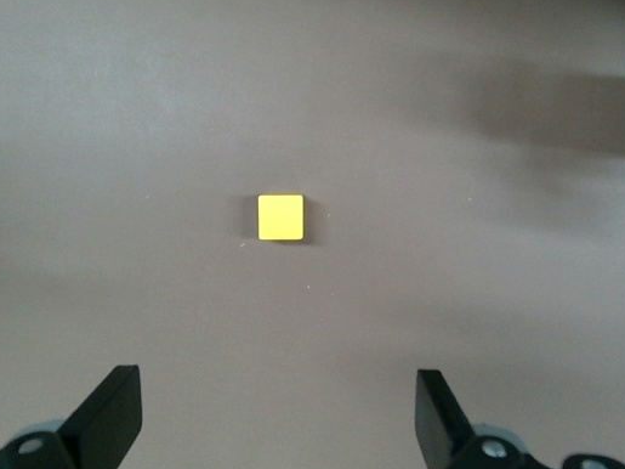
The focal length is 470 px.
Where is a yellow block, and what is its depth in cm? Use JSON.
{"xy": [279, 210], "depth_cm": 52.2}
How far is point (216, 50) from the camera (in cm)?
55.6
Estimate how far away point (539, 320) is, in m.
0.579
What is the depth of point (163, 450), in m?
0.588
